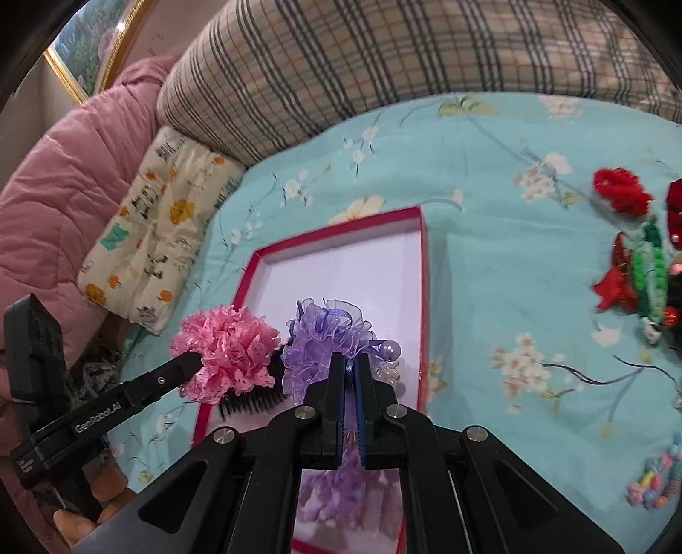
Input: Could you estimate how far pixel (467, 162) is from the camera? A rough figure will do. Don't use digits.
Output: twenty-three centimetres
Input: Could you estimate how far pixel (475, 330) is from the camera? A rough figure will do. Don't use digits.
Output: seventeen centimetres
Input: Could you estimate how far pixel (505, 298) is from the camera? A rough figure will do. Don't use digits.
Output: seventeen centimetres
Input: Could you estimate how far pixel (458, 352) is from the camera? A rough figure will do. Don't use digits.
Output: seventeen centimetres
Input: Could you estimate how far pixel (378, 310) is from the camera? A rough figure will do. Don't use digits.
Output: twenty-two centimetres
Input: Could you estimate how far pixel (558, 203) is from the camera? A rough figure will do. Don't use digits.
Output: eighteen centimetres
